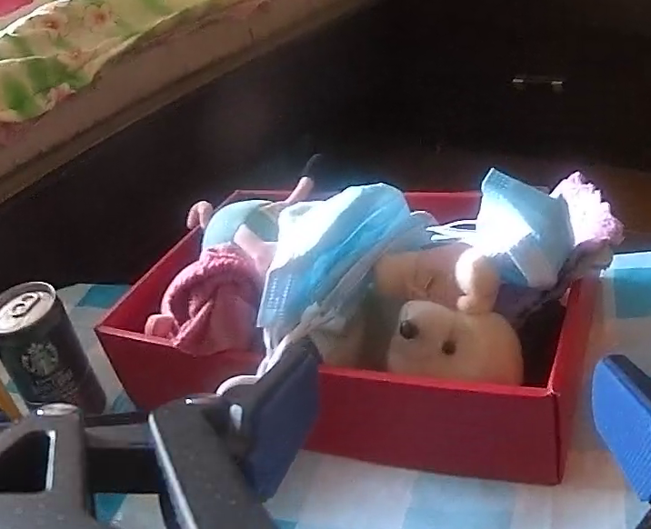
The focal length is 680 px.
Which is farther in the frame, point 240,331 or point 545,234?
point 240,331

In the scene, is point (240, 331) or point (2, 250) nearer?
point (240, 331)

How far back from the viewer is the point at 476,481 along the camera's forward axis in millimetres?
334

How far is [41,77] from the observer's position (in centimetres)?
66.3

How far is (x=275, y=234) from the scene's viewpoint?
448 millimetres

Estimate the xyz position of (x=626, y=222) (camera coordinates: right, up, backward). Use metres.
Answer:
(0.453, 0.061, -0.953)

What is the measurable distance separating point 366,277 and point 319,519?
13.2 centimetres

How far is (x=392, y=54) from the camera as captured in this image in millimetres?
1194

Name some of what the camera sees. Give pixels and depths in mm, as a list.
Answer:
- white plush dog (459, 347): 326 mm
- red box (449, 423): 315 mm

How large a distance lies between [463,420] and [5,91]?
0.568m

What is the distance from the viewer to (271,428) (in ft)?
0.366

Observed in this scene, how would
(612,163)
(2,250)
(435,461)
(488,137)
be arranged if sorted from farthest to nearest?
(488,137), (612,163), (2,250), (435,461)

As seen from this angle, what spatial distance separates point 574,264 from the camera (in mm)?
334

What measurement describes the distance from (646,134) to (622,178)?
86mm

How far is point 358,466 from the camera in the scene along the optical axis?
36.3cm

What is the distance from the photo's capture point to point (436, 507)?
1.075 feet

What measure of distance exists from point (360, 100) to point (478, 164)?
0.247 meters

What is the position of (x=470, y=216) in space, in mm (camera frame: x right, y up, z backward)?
(96, 32, -444)
